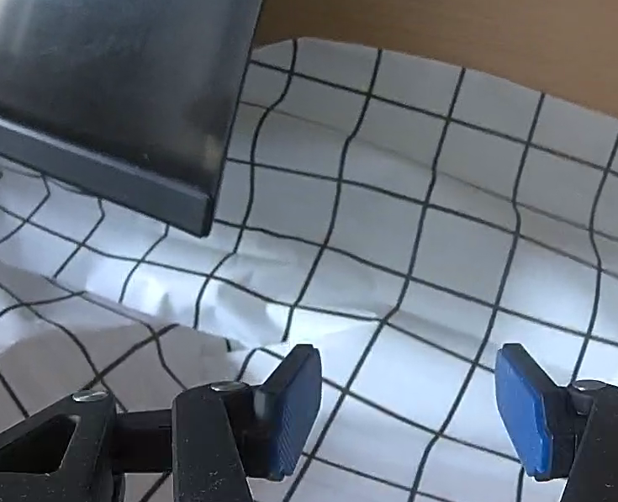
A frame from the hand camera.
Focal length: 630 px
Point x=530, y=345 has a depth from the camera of 0.293 m.
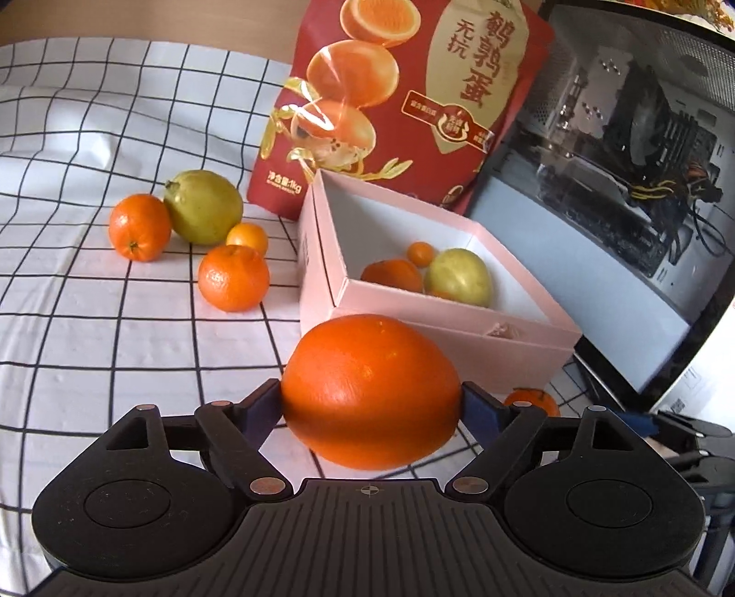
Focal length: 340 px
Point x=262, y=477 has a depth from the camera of 0.062 m.
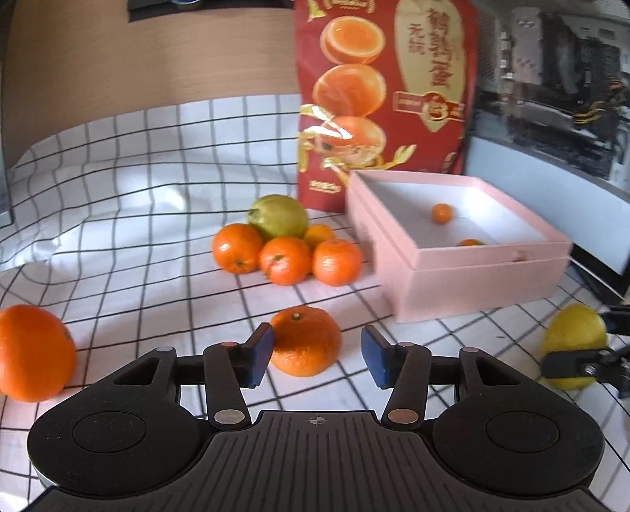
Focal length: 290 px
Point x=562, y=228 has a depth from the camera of 0.286 m.
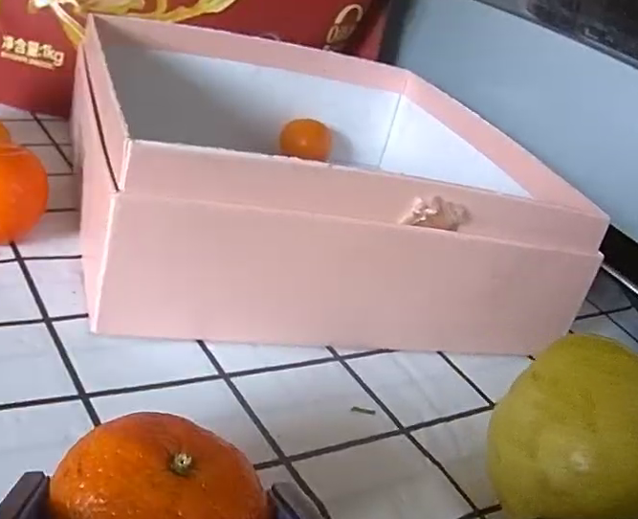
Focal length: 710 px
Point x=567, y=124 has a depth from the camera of 0.390 m.
